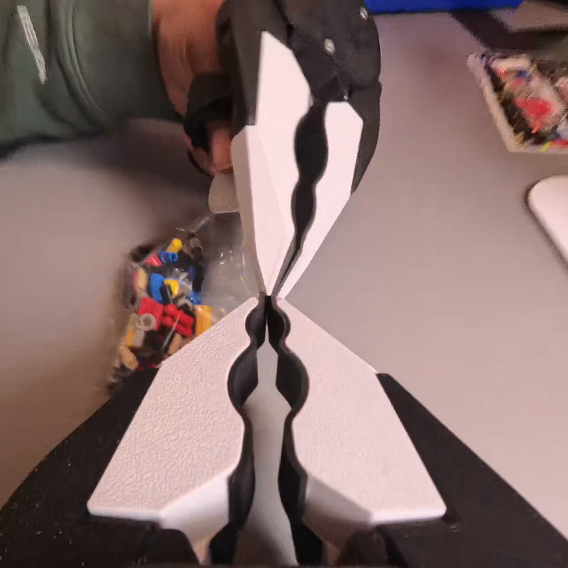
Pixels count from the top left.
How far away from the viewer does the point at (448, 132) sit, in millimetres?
334
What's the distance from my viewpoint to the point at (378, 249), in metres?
0.244
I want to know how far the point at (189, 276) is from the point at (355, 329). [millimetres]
91
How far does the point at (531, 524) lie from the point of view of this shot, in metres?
0.059
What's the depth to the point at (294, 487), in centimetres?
7.0
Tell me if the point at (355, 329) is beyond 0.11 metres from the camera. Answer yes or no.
yes
